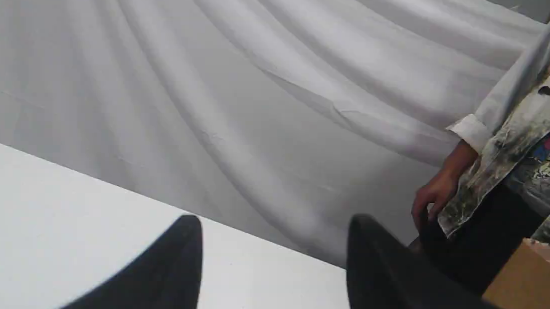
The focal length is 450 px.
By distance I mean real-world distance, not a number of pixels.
Going straight from pixel <377, 76> to pixel <316, 99> covers 0.147 m.
The depth of pixel <401, 257> is 0.094 m.
From the camera's viewpoint, the closer of pixel <400, 274> and pixel <414, 13> is pixel <400, 274>.
In this image, the depth of pixel <377, 76> is roughly 1.014 m.
Relative to the camera, pixel <316, 99> sits at a depth of 1.043 m.
The actual distance between pixel <401, 257> and pixel <120, 81> is close to 1.036 m.
The camera is separated from pixel <318, 242> by 1.145 m.
The photo places pixel <120, 81> at a depth of 1.038 m.
